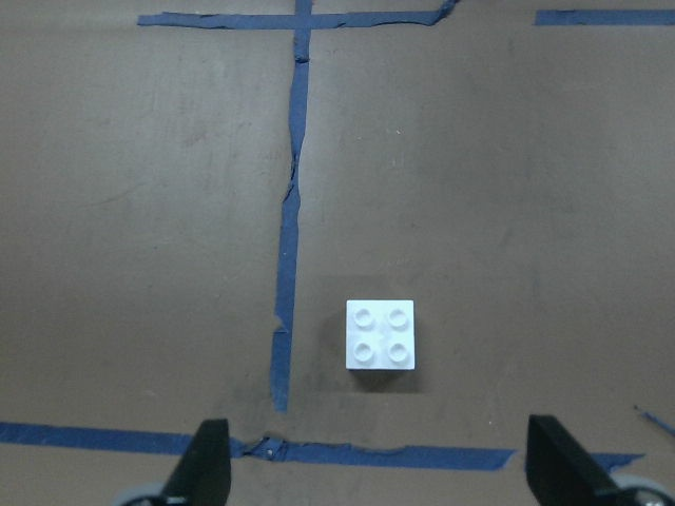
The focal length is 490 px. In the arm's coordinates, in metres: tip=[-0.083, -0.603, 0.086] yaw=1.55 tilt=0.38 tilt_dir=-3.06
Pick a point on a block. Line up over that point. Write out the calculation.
Block: pixel (381, 326)
Where the gripper would land: (372, 415)
Gap right in the image ≈ 0.005 m
Gap up in the image ≈ 0.041 m
Image right, in the arm's axes = (cos(yaw), sin(yaw)) = (cos(1.55), sin(1.55)) = (0.021, 1.000)
Image up, in the arm's axes = (-sin(yaw), cos(yaw)) = (-1.000, 0.021)
Move = gap right · image right + gap up · image up = 0.005 · (0.021, 1.000) + 0.041 · (-1.000, 0.021) = (-0.041, 0.006) m
Target = tip + move = (-0.083, -0.603) + (-0.041, 0.006) = (-0.124, -0.597) m
Distance to move = √((-0.041)² + 0.006²) = 0.041 m
Lined up before the move (within 0.02 m)? 0.041 ≥ 0.02, so no
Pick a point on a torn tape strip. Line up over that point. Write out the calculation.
Torn tape strip: pixel (546, 18)
Where the gripper would land: (372, 415)
Gap right in the image ≈ 0.109 m
Gap up in the image ≈ 0.215 m
Image right, in the arm's axes = (cos(yaw), sin(yaw)) = (cos(1.55), sin(1.55)) = (0.021, 1.000)
Image up, in the arm's axes = (-sin(yaw), cos(yaw)) = (-1.000, 0.021)
Move = gap right · image right + gap up · image up = 0.109 · (0.021, 1.000) + 0.215 · (-1.000, 0.021) = (-0.213, 0.114) m
Target = tip + move = (-0.083, -0.603) + (-0.213, 0.114) = (-0.296, -0.489) m
Distance to move = √((-0.213)² + 0.114²) = 0.242 m
Lined up before the move (within 0.02 m)? 0.242 ≥ 0.02, so no
